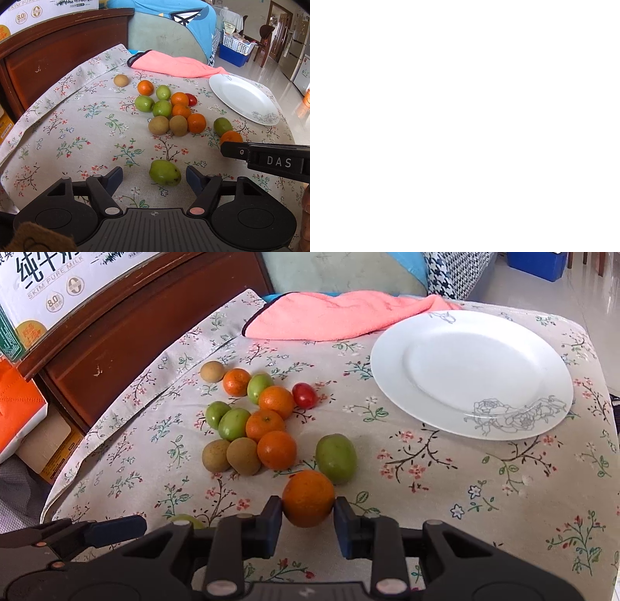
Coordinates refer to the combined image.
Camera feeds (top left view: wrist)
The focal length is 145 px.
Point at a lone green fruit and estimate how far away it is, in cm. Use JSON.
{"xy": [165, 172], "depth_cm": 14.8}
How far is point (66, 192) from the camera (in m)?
0.069
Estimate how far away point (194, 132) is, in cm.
20.8
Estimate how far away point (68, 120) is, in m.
0.220
